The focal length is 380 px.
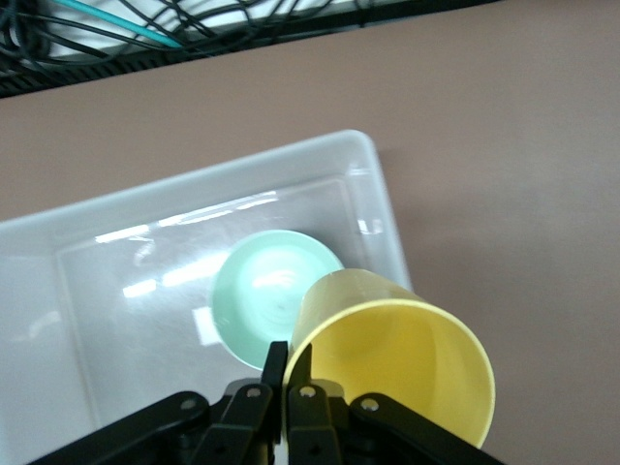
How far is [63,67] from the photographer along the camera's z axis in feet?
1.256

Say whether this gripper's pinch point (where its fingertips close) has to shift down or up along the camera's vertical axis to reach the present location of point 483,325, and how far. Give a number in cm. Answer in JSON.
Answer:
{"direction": "down", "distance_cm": 2.3}

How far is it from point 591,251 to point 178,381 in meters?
0.417

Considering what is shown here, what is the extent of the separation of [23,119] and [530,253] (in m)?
0.513

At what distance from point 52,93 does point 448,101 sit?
0.390 metres

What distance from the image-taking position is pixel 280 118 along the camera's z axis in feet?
1.198

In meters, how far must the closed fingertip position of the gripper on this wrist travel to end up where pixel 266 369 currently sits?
0.032

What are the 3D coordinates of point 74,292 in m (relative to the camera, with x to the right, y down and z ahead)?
(-0.234, 0.054, 0.364)

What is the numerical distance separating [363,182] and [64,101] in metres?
0.307

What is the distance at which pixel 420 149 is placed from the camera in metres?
0.362

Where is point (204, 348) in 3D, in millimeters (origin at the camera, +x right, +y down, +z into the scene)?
(-105, 108, 362)

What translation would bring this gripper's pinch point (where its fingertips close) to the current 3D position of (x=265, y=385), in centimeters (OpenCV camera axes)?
(-0.5, -1.4, -4.3)

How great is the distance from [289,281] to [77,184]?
0.754 feet

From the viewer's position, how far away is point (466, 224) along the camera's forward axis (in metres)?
0.360

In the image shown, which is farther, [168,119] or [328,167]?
[168,119]

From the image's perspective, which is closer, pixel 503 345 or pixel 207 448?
pixel 207 448

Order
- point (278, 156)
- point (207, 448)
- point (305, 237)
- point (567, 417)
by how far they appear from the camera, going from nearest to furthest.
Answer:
point (207, 448), point (278, 156), point (305, 237), point (567, 417)

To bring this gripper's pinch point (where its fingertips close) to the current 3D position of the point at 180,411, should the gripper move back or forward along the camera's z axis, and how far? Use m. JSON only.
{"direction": "back", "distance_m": 0.058}

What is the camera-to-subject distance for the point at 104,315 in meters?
0.363

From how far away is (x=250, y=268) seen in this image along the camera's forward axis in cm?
36.1

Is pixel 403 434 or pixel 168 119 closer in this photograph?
pixel 403 434

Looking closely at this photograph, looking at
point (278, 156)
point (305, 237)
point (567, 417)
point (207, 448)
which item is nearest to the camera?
point (207, 448)

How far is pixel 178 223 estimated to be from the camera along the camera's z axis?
1.194 ft

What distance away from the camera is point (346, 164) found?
0.327 meters

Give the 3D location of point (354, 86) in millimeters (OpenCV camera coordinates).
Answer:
(40, -146, 365)

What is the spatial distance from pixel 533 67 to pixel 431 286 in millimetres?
235

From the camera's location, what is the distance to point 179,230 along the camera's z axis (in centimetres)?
36.4
